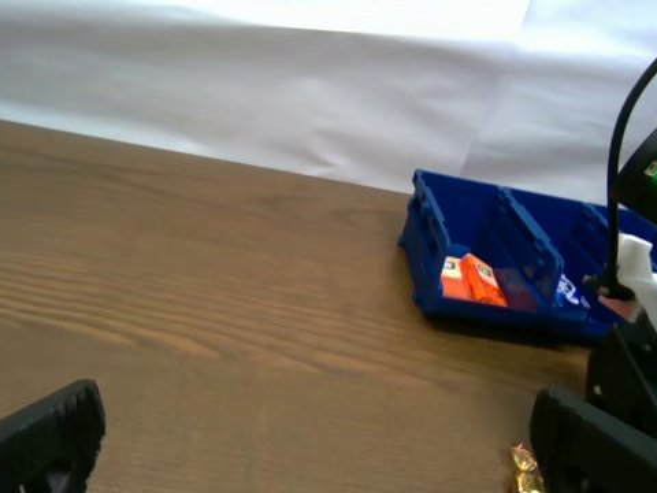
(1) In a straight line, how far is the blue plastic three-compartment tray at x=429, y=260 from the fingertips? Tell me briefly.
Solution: approx 32.4cm
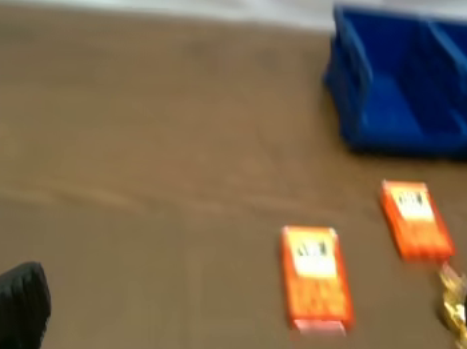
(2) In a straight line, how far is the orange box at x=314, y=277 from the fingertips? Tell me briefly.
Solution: approx 18.8cm
